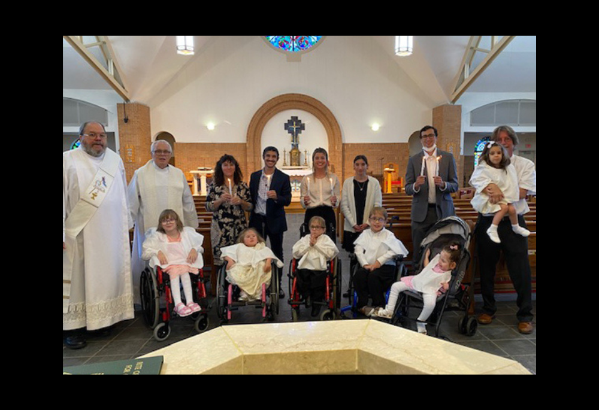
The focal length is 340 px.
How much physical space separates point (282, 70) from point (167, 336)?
430 inches

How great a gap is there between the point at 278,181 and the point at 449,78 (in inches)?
366

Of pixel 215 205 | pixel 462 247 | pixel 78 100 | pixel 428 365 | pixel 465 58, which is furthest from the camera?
pixel 78 100

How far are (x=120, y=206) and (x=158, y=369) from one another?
212cm

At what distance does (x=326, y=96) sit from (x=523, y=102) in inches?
306

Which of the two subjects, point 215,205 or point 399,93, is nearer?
point 215,205

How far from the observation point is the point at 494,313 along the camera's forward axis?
122 inches

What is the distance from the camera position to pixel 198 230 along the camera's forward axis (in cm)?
393

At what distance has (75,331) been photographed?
2.85 meters

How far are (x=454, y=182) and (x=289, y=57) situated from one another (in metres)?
10.2

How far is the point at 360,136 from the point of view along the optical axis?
1229cm

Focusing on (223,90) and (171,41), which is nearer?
(171,41)

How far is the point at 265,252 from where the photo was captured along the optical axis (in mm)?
3076

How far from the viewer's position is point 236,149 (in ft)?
40.0

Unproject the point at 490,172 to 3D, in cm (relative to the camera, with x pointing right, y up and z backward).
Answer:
(158, 27, -283)

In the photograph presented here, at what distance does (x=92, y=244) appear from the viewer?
277 cm

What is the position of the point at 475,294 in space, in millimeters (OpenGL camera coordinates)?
(1852, -937, -3582)

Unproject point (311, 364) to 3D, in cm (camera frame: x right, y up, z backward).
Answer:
(5, -62, -133)

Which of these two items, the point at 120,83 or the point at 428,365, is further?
the point at 120,83

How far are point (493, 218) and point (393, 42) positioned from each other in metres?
9.66

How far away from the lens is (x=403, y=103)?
12.2m

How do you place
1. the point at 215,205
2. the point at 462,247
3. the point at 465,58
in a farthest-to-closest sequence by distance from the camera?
the point at 465,58, the point at 215,205, the point at 462,247

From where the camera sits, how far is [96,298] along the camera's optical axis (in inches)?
109
